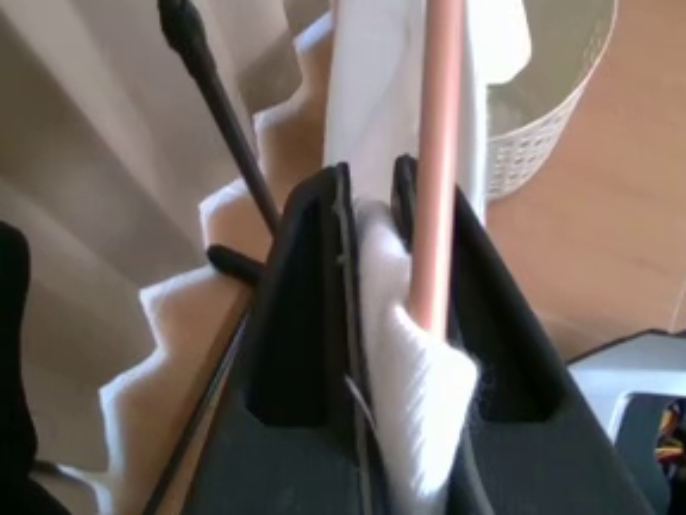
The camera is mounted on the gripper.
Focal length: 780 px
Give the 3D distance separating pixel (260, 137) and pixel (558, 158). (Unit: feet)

1.9

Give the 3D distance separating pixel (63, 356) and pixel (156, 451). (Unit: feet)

0.9

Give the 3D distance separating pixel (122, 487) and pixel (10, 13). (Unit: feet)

2.9

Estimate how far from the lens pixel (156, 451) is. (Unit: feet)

4.4

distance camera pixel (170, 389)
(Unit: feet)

4.5

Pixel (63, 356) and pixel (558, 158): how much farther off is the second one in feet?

0.9

